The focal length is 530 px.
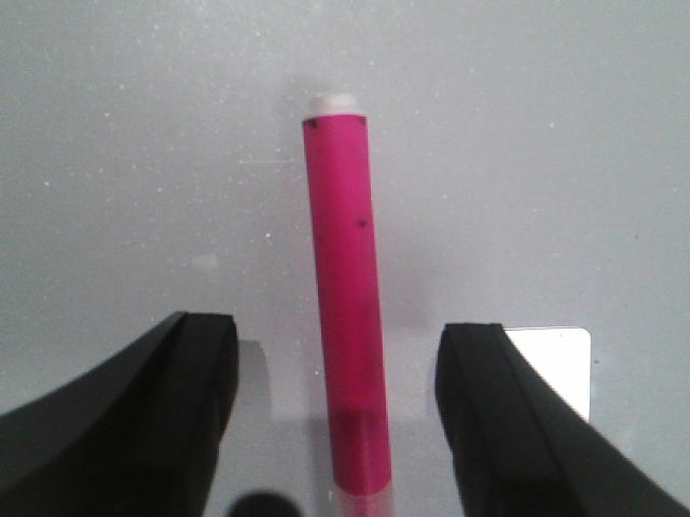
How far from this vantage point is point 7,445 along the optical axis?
0.062 m

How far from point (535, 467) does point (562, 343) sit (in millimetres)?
79

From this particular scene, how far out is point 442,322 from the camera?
144 millimetres

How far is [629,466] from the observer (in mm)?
72

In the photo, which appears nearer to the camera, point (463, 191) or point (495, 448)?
point (495, 448)

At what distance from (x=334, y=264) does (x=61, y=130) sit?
0.254ft

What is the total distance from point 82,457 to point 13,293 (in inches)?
3.64

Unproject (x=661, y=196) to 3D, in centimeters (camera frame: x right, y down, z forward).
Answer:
(8.5, -1.0, 14.4)

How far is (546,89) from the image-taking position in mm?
141

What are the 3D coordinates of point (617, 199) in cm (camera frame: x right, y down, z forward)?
(7.3, -0.9, 14.4)

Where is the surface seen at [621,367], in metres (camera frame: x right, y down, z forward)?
(0.076, 0.037, 0.148)

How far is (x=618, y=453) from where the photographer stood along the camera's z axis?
0.075 metres

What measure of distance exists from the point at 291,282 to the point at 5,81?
0.088 m

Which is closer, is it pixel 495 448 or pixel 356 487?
pixel 495 448

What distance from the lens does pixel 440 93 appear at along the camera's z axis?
139mm

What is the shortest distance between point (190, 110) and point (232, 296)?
0.050 m

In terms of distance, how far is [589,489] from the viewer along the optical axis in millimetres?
69

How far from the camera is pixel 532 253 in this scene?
0.472 feet

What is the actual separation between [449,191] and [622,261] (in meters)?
0.052

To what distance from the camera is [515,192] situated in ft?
0.467

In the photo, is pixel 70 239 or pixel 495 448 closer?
pixel 495 448
